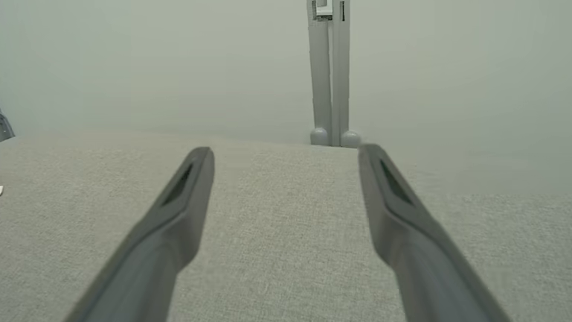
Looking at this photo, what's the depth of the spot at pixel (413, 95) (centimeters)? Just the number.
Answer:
67.6
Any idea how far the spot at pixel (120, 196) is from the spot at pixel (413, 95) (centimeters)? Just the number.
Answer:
52.1
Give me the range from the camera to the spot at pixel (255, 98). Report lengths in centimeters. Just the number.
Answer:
78.9
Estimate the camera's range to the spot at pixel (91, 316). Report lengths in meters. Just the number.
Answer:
0.063
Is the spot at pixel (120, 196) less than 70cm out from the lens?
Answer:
Yes
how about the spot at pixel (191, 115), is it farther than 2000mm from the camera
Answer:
No
